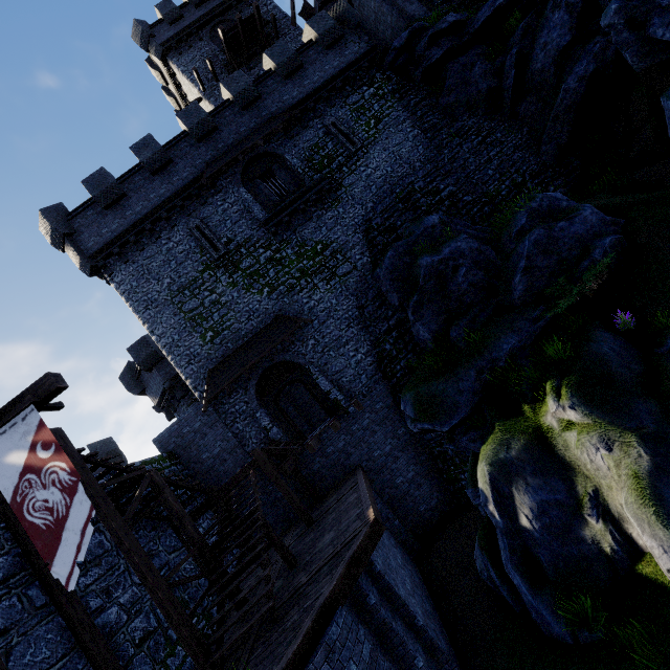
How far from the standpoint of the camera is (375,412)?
15.5 metres

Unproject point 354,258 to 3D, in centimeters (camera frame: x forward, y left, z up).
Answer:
(1706, -99, 392)

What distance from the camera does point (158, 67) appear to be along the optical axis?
2838cm

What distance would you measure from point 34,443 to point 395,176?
18.0 metres

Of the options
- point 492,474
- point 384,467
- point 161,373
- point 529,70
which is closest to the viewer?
point 492,474

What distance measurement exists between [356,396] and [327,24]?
67.1 ft

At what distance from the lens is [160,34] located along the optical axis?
86.1 feet

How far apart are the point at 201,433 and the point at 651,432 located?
15.5 m

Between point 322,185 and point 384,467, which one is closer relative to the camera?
point 384,467

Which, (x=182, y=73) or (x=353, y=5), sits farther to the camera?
(x=182, y=73)

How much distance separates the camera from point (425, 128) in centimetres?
1820

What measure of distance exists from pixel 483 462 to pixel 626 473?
2.80 m

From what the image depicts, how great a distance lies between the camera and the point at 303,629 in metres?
6.18

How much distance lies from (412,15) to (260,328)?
20.2 m

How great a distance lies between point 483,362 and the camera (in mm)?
10781

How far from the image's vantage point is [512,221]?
1311 cm

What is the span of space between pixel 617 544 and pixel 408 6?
2668cm

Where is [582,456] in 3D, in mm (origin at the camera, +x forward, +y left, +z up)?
(7566, -5592, -2755)

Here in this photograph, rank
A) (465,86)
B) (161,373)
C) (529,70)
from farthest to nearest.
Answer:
(161,373)
(465,86)
(529,70)

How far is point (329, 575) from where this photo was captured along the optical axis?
744 centimetres

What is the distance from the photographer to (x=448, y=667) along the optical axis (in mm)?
7773

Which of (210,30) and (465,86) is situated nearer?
(465,86)

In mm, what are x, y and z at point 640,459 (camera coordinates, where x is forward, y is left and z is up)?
(6637, -6046, -2458)
